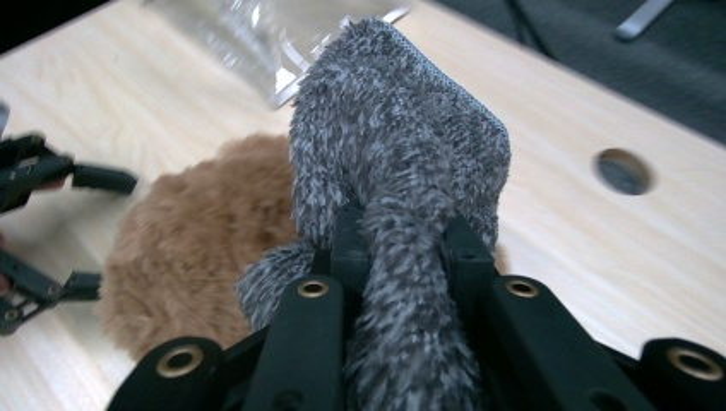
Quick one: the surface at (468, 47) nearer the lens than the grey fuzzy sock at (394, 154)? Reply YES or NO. NO.
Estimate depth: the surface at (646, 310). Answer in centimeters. 26
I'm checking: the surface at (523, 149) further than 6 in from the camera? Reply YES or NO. YES.
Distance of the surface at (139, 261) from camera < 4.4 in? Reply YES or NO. NO.
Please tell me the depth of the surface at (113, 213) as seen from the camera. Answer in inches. 12
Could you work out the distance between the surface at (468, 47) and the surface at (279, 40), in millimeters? 203
